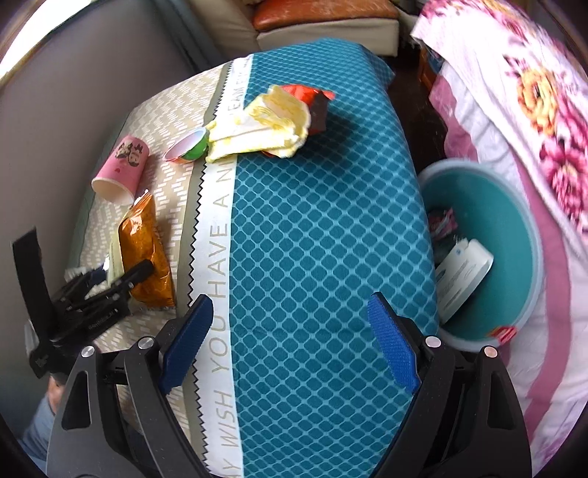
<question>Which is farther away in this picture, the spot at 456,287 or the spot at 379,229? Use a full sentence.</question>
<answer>Of the spot at 456,287 and the spot at 379,229, the one with the larger depth is the spot at 456,287.</answer>
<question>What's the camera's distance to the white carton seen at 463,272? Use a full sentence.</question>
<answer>By my estimate, the white carton seen at 463,272 is 27.4 centimetres from the camera.</answer>
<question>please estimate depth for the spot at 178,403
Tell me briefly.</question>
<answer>The spot at 178,403 is at a depth of 16.6 centimetres.</answer>
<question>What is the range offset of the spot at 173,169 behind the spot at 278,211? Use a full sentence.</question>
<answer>The difference in camera distance, the spot at 173,169 minus the spot at 278,211, is 6.0 centimetres.</answer>
